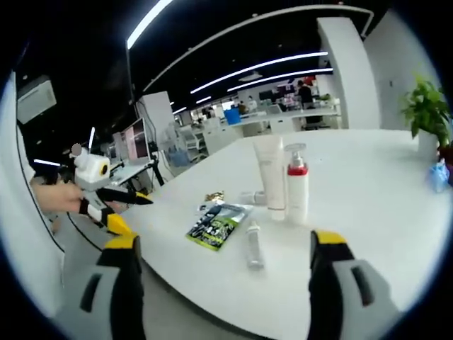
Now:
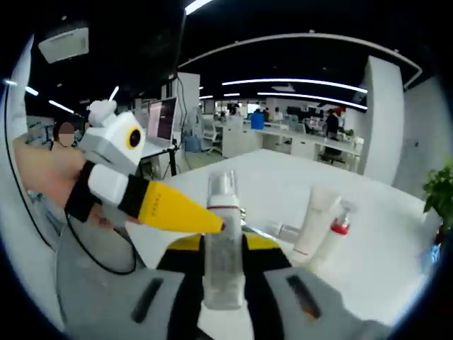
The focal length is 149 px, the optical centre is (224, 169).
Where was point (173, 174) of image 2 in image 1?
[161, 184]
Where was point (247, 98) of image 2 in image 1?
[219, 98]
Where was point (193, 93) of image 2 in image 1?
[166, 111]
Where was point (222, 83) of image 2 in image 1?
[191, 92]
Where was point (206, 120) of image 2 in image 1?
[185, 132]
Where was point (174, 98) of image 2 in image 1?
[140, 120]
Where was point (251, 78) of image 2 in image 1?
[216, 78]
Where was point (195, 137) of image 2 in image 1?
[179, 151]
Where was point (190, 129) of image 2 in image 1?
[173, 145]
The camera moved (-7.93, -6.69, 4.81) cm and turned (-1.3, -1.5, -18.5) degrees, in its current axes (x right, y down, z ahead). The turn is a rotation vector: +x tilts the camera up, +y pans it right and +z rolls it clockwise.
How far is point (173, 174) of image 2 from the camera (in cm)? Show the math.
Match in image 1: (161, 184)
Lens distortion: too large to triangulate
Estimated depth ≈ 90.1 cm
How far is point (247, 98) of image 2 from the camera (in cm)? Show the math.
Match in image 1: (219, 98)
Lens distortion: too large to triangulate
Estimated depth ≈ 562.9 cm
